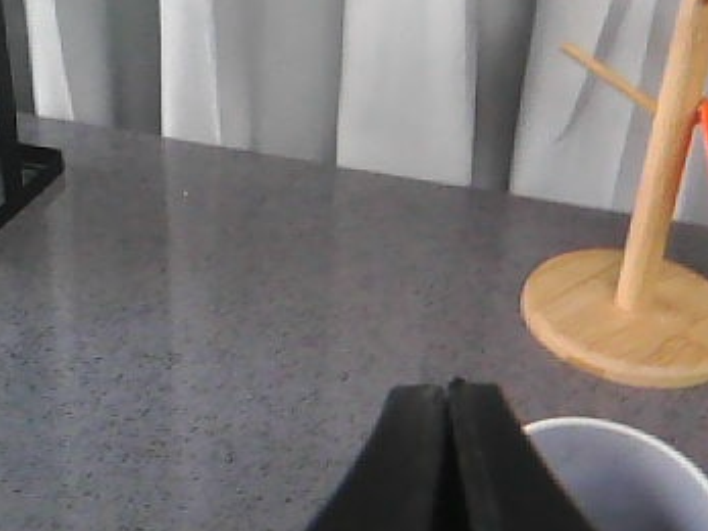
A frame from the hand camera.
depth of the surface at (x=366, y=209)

70.5 cm from the camera.

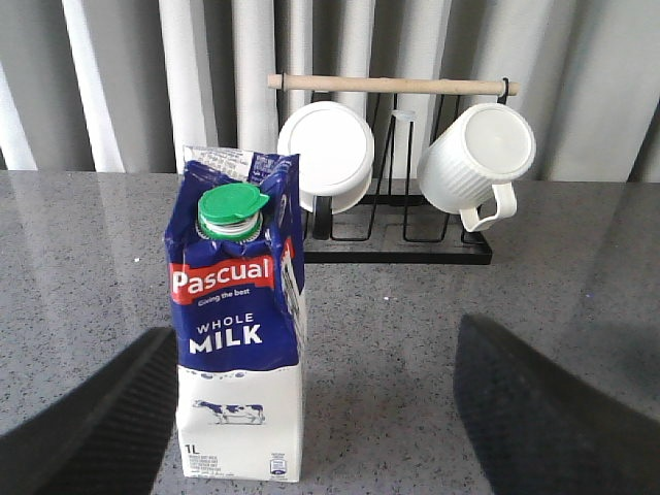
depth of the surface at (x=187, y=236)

23.6 cm from the camera.

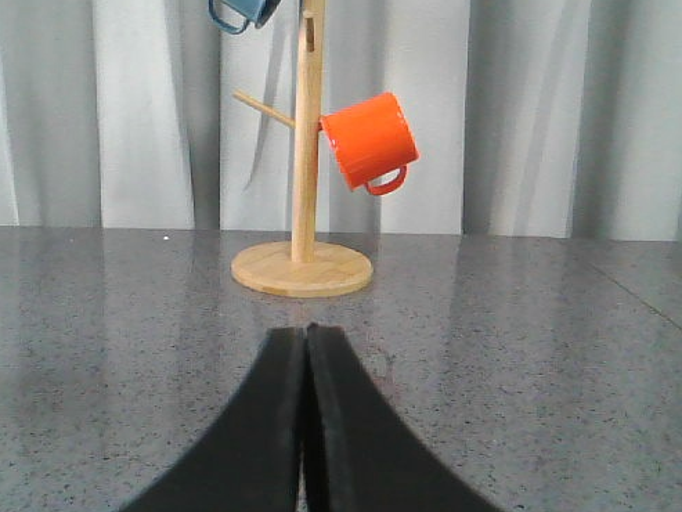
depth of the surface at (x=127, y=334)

49.7 cm from the camera.

